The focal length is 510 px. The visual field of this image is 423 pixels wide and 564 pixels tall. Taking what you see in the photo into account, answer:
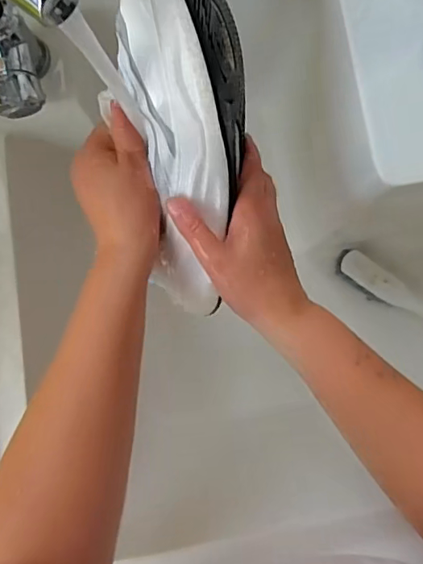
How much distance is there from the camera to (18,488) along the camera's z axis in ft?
1.013

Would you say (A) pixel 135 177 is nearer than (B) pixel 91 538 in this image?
No

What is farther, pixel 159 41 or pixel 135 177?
pixel 135 177

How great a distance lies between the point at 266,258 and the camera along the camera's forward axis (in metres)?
0.363

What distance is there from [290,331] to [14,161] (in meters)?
0.311

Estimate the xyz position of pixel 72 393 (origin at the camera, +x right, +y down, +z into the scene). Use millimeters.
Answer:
(-89, 71, 332)

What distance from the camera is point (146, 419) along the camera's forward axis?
1.935ft

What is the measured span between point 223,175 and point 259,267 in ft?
0.234

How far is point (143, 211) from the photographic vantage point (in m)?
0.365

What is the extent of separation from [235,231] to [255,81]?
370 mm

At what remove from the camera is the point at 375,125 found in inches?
16.55

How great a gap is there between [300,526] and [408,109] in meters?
0.384

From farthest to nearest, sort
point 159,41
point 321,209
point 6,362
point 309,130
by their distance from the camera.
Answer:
1. point 321,209
2. point 309,130
3. point 6,362
4. point 159,41

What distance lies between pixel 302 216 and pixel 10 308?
372 mm

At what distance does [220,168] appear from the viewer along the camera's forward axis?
1.163ft

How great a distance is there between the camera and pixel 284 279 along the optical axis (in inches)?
14.77

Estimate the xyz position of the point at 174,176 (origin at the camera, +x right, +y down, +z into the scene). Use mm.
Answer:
(-27, -77, 360)

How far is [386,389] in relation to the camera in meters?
0.357

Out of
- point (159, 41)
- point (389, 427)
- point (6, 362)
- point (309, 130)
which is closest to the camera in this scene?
point (159, 41)

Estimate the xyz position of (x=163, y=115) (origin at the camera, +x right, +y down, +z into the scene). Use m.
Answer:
(-0.031, -0.110, 0.327)

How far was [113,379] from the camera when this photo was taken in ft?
1.141

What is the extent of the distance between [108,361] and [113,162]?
0.146 m

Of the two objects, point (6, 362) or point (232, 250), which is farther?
point (6, 362)
